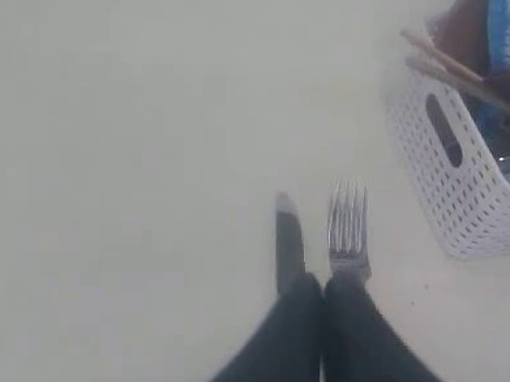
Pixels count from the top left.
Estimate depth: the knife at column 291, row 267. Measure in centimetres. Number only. 38.6
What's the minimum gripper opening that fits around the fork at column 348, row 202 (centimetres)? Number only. 2.6
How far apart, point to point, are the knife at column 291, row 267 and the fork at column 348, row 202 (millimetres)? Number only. 67
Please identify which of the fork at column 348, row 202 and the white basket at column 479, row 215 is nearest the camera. white basket
